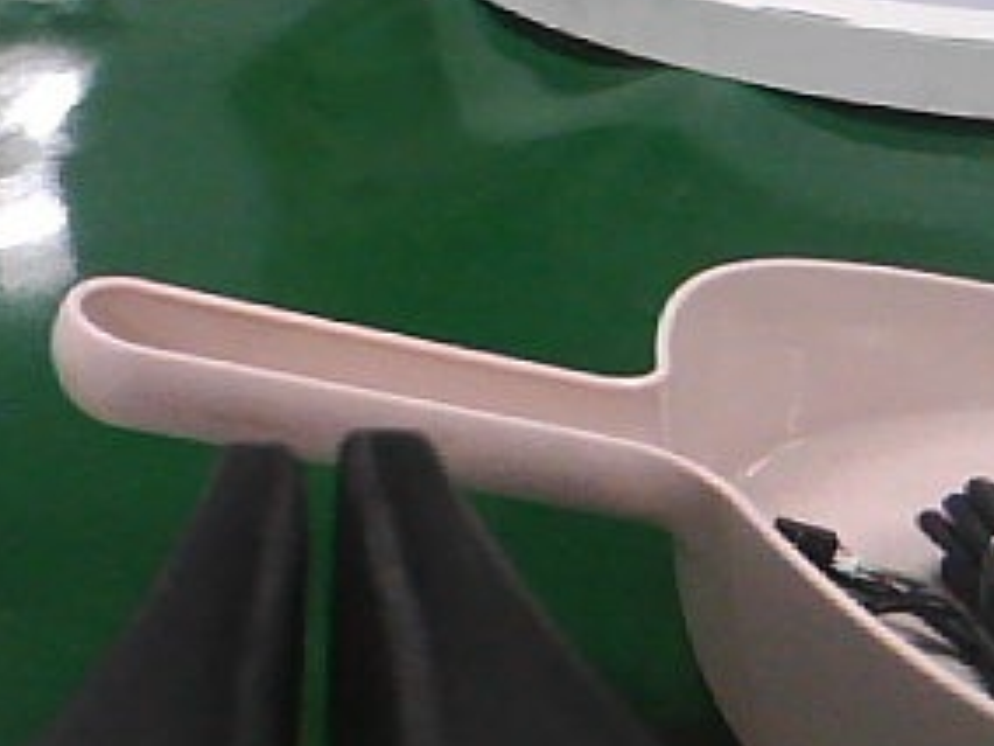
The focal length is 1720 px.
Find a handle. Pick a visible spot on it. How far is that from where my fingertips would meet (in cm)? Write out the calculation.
Where the fingertips would meet: at (320, 552), depth ≈ 12.0 cm
Handle: at (159, 355), depth ≈ 30.5 cm
Forward = object depth − fingertip depth = 30.5 − 12.0 = 18.5 cm
Right of the fingertips ≈ -2.8 cm
Down from the fingertips ≈ 1.1 cm
Distance = √(forward² + right² + down²) = √(18.5² + (-2.8)² + 1.1²) = 18.7 cm
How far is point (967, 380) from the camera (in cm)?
44.8
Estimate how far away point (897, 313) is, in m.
0.440
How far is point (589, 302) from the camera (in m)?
0.522
